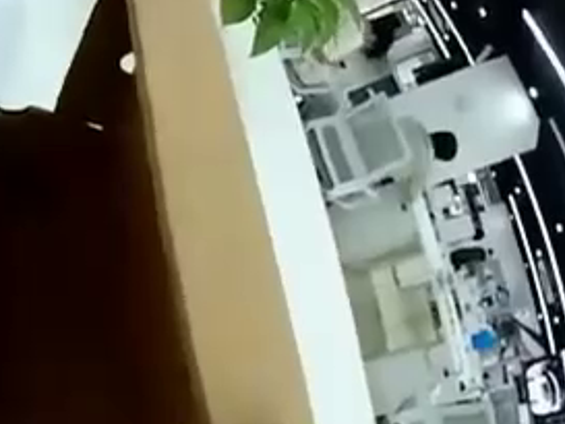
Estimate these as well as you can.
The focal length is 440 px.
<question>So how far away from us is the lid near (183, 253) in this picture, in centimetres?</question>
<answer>11.7 cm</answer>
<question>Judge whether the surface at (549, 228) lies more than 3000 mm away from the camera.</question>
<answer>Yes</answer>
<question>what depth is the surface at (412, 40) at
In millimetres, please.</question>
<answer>5248 mm</answer>
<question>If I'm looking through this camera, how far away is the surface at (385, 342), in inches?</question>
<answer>153.1 in</answer>
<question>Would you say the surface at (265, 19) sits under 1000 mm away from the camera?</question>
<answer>Yes</answer>
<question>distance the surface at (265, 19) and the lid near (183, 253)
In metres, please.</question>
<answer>0.580 m</answer>
